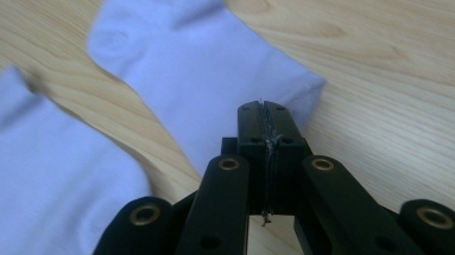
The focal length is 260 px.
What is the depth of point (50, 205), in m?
0.148
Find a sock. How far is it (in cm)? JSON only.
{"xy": [169, 40], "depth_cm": 16.8}
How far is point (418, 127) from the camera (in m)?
0.137
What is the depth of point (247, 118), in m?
0.094
